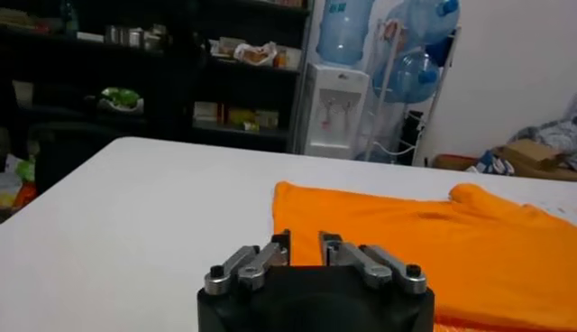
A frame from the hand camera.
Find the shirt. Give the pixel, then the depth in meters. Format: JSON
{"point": [433, 244], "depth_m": 0.40}
